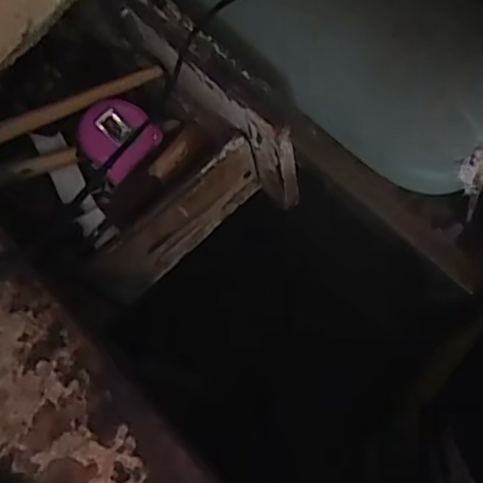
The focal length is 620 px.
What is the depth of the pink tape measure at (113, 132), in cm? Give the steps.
Edges: (89, 107), (141, 162)
True span ≈ 5.9 cm
Span in pixels = √((141 − 89)² + (162 − 107)²) = 76 px
Distance from the camera = focal length × true span / span in pixels = 620 × 5.9 / 76 = 48.1 cm
